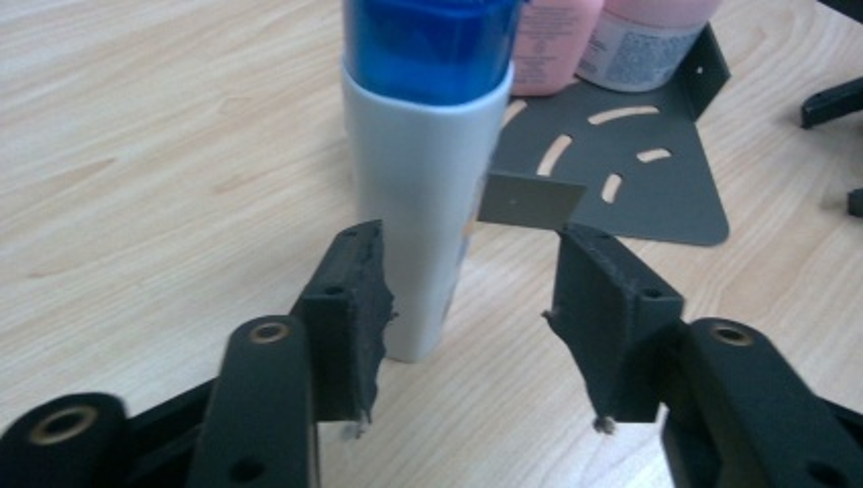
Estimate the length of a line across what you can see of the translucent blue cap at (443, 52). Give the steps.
Physical span ≈ 3.0 cm
Edge pixels: (344, 52), (509, 52)
Span in pixels = 509 - 344 = 165 px
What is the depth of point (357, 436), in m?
0.181
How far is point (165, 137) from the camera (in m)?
0.259
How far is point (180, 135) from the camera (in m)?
0.261
